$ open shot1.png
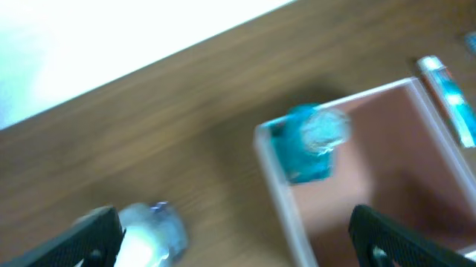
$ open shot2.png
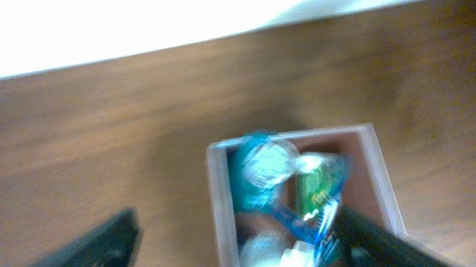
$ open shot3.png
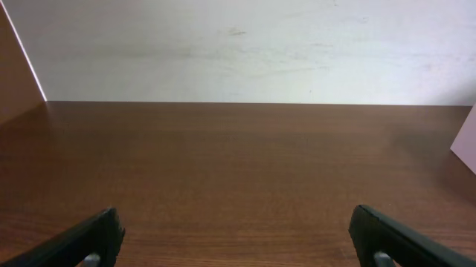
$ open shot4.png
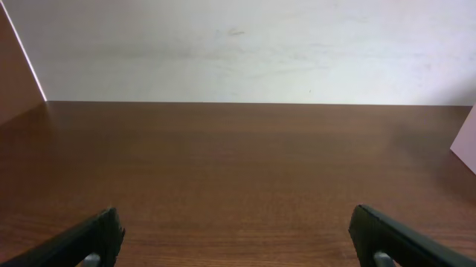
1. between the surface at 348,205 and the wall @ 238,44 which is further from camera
wall @ 238,44
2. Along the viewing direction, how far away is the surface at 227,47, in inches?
22.2
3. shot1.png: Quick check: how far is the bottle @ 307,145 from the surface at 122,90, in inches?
13.1
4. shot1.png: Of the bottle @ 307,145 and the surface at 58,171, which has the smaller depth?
bottle @ 307,145
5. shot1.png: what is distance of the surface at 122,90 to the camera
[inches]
16.0
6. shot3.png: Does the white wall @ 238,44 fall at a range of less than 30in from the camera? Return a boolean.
True
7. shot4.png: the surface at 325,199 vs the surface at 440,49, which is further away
surface at 440,49
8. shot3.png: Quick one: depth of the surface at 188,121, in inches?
21.2
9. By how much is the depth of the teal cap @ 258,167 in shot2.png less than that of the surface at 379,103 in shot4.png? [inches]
17.4
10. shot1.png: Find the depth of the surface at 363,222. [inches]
3.4
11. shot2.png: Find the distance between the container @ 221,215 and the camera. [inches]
9.9
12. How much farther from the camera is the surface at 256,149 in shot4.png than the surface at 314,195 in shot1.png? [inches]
3.8
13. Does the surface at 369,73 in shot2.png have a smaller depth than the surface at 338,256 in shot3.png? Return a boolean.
False
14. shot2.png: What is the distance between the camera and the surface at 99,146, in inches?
13.3
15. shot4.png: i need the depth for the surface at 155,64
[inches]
23.3
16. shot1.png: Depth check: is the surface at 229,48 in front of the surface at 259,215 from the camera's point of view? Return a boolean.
False
